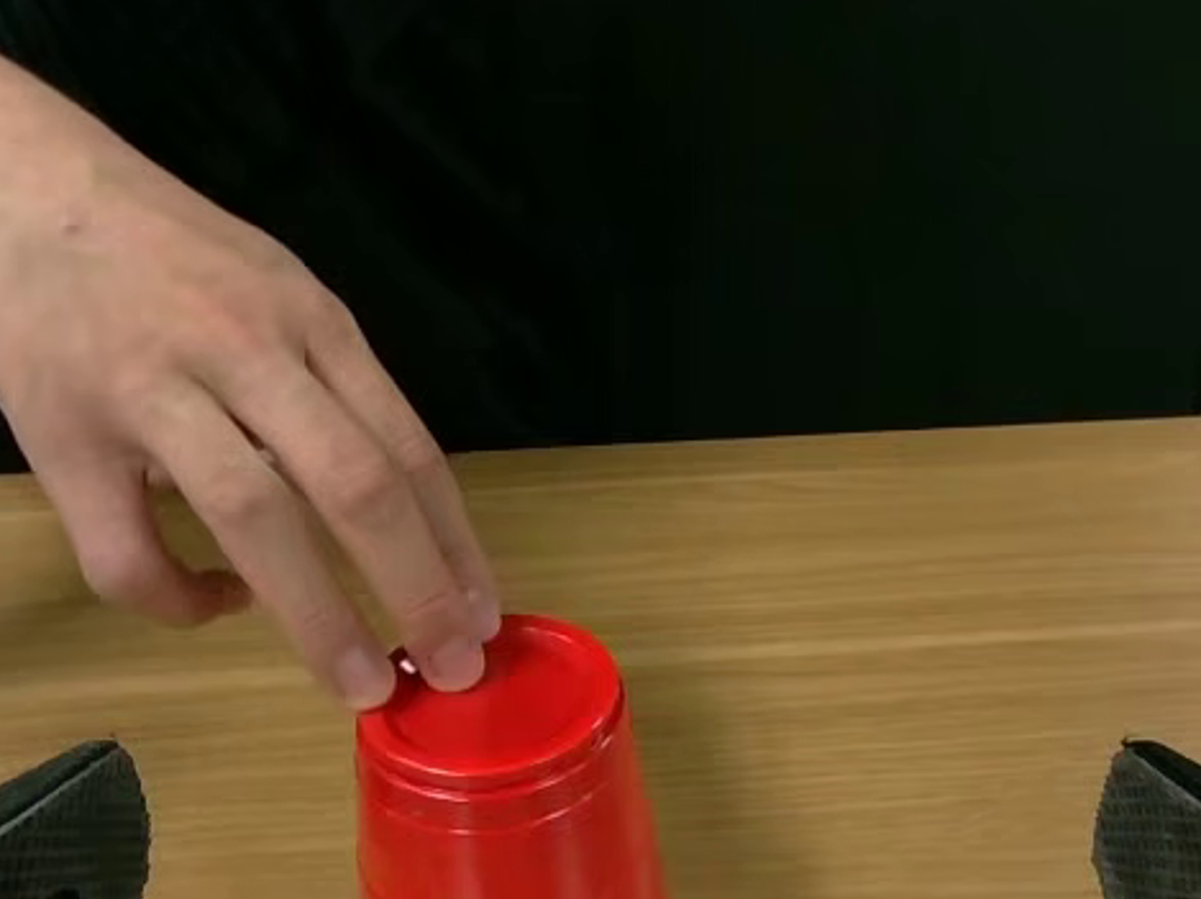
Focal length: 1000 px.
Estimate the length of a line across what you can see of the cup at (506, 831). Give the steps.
Real span ≈ 7.0 cm
Edge pixels: (362, 831), (654, 831)
Span in pixels = 654 − 362 = 292 px
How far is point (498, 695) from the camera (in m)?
0.235
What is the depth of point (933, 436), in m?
0.645
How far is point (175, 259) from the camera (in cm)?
23.8
